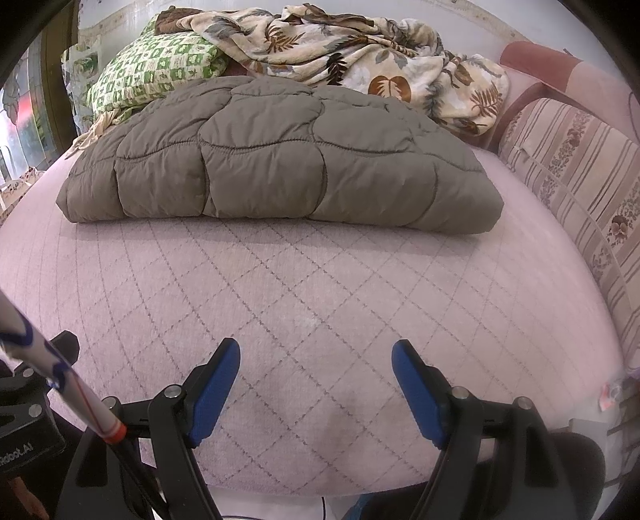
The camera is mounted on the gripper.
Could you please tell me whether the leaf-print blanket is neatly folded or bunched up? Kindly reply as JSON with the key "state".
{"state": "bunched up"}
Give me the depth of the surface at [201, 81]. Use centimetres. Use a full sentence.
In camera coordinates, the surface at [201, 81] has a depth of 27.9 centimetres.
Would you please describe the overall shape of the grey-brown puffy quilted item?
Long, roughly rectangular bundle
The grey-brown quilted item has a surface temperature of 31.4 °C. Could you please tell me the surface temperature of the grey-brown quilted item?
31.4 °C
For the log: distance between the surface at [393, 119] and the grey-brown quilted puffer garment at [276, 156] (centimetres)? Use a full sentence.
The distance of the surface at [393, 119] from the grey-brown quilted puffer garment at [276, 156] is about 14.3 centimetres.
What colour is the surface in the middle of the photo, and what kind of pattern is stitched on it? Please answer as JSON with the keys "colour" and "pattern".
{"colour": "pale pink", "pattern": "diamond"}
